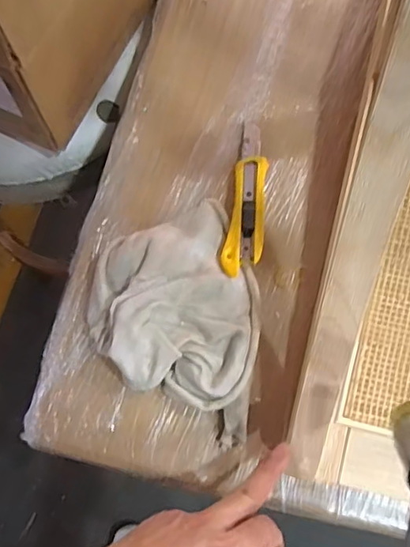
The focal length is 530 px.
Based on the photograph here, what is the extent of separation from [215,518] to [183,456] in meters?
0.10

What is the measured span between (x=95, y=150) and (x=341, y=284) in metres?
0.40

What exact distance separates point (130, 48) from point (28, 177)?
207mm

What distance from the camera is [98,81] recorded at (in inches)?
25.16

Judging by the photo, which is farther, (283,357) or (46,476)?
(46,476)

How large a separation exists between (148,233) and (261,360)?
161 mm

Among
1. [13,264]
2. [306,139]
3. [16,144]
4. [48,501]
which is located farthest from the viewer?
[13,264]

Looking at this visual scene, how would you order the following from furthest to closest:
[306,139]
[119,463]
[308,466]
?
[306,139] > [119,463] > [308,466]

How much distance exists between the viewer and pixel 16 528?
1.15 metres

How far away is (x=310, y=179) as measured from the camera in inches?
21.95

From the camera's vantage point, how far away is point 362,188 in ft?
1.17

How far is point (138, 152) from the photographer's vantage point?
571 millimetres

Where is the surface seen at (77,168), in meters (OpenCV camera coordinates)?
(-0.162, -0.133, 0.682)

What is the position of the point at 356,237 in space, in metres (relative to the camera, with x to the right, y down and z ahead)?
(0.108, -0.026, 0.378)

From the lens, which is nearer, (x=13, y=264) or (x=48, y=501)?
(x=48, y=501)

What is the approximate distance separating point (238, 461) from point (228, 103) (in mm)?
374

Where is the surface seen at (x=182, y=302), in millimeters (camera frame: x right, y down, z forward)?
(-20, 26, 477)

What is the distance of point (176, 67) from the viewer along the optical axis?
0.61 meters

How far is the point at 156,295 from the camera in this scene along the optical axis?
47.3 cm

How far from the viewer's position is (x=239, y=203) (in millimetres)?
531

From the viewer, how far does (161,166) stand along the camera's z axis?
567 mm

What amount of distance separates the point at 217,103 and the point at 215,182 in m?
0.10

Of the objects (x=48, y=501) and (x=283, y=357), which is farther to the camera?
(x=48, y=501)
